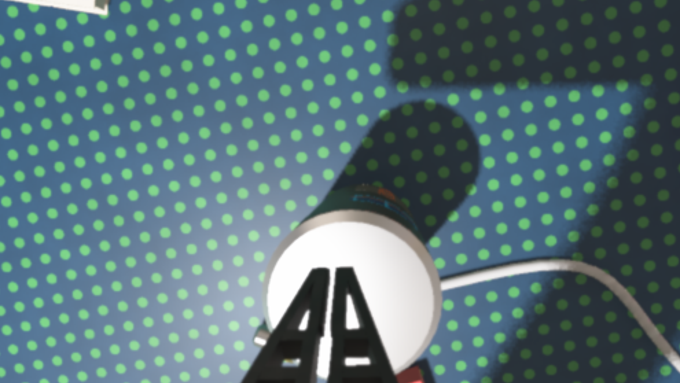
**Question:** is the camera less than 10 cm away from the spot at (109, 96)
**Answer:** no

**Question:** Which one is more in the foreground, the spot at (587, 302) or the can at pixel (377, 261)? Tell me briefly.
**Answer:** The can at pixel (377, 261) is in front.

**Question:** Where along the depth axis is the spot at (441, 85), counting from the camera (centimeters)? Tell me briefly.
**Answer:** 23.9 cm.

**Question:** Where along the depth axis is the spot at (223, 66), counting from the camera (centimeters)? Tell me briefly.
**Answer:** It's roughly 25.4 cm from the lens.

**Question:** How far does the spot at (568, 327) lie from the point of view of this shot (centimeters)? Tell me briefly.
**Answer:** 24.9 cm from the camera.

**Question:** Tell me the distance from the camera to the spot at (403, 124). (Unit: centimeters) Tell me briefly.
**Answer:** I'd estimate 24.5 cm.

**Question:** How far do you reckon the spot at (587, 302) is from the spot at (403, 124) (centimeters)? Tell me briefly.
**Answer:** It comes to 17.6 cm.

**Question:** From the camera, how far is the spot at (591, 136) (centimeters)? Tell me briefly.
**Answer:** That's 23.2 cm.

